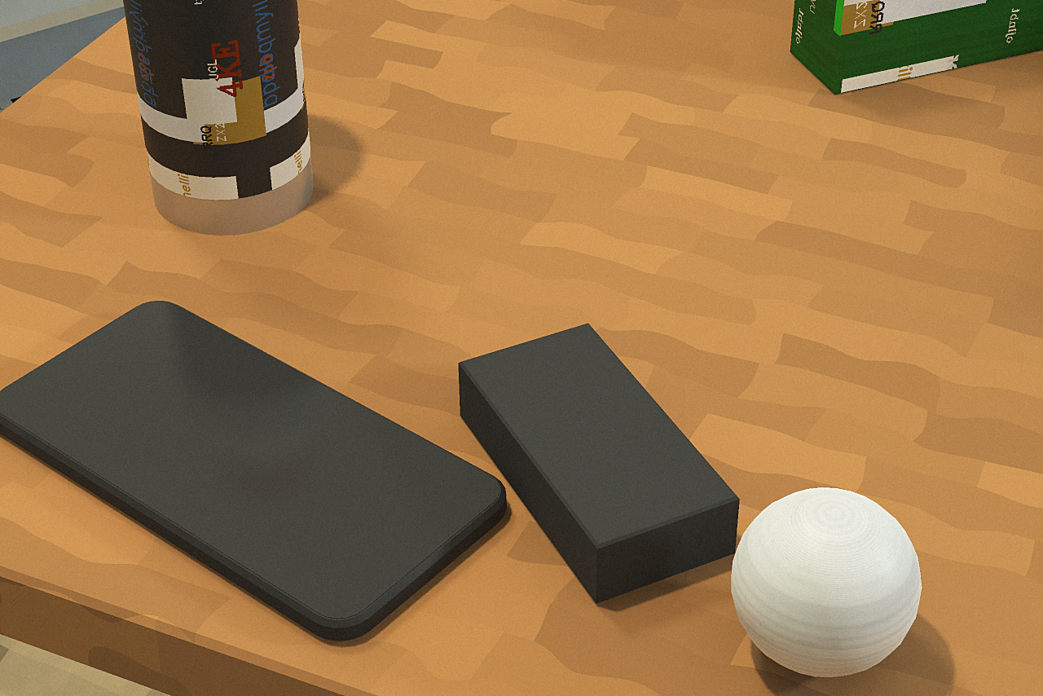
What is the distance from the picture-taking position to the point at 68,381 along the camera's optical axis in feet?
1.900

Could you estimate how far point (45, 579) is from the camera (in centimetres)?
52.2

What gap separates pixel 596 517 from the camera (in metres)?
0.508

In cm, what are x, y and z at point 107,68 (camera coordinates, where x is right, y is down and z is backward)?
(-16.8, -11.4, -75.3)

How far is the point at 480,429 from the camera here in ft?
1.844

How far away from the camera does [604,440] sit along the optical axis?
0.533 metres

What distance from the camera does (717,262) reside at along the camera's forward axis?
64.2 centimetres

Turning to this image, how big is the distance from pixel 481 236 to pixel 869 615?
9.55 inches

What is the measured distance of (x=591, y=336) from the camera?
572mm

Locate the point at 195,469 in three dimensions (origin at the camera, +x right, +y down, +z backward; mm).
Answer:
(-96, 36, -546)

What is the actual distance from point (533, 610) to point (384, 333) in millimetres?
135

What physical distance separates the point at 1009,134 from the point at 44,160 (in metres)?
0.366

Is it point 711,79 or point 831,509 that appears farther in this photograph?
point 711,79

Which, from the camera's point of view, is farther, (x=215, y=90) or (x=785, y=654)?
(x=215, y=90)

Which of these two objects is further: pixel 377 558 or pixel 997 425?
pixel 997 425

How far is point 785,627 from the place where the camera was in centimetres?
46.6

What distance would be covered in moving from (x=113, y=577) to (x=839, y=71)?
35.8cm

